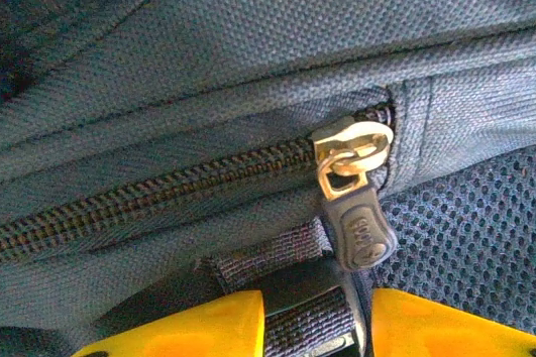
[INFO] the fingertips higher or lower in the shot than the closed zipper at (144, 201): Lower
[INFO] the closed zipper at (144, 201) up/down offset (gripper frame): Up: 0.032 meters
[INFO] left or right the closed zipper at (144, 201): Left
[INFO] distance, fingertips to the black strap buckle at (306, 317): 0.005 meters
